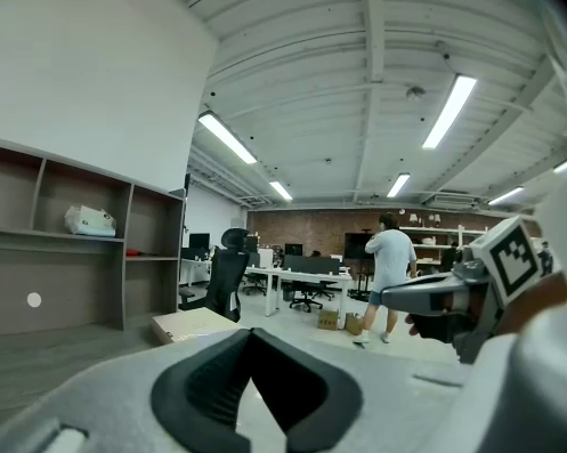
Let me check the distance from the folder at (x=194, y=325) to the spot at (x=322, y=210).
Approximately 5.04 metres.
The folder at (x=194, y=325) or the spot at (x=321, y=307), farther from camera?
The spot at (x=321, y=307).
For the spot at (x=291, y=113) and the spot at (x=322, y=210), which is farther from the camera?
The spot at (x=322, y=210).
